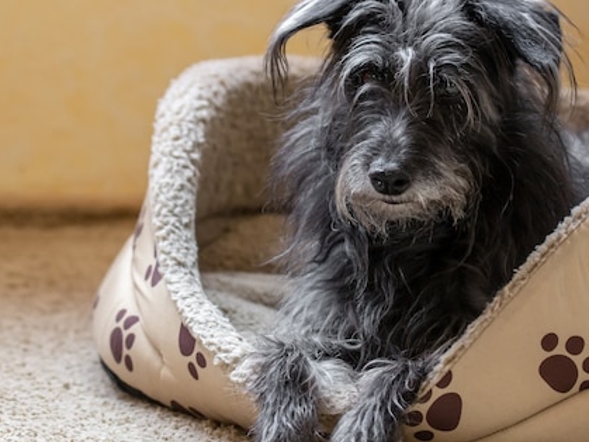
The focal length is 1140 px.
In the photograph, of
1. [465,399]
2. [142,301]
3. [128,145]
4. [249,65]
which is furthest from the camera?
[128,145]

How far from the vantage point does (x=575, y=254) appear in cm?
227

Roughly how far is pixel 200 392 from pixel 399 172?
2.18 feet

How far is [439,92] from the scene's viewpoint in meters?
2.31

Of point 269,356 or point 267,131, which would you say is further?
point 267,131

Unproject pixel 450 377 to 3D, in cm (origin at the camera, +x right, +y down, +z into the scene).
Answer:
(30, 30, 221)

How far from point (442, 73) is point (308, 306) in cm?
61

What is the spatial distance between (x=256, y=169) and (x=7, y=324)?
0.88 meters

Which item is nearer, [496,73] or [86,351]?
[496,73]

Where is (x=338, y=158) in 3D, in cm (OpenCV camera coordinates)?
(9, -13, 242)

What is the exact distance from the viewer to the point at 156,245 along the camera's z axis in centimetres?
270

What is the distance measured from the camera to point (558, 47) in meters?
2.32

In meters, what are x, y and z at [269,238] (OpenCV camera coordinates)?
(-0.07, 0.05, 3.34)

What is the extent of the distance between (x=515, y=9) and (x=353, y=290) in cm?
69

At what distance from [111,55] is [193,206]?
1.23 metres

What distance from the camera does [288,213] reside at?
2688 millimetres

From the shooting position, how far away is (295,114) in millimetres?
2656

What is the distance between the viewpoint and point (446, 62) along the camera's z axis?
229 centimetres

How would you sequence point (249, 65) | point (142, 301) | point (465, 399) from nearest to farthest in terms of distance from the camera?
point (465, 399), point (142, 301), point (249, 65)

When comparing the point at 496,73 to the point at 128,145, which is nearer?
the point at 496,73

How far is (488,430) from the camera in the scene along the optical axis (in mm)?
2217

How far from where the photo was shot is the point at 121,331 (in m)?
2.69

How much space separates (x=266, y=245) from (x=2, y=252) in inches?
38.5
